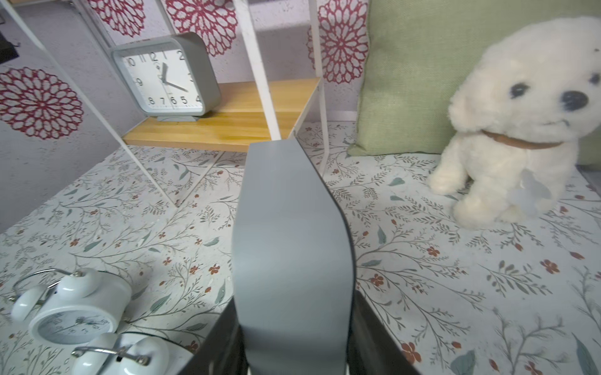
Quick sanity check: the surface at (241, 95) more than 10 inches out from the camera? yes
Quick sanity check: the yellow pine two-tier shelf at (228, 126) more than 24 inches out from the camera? no
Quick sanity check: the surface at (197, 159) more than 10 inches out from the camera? yes
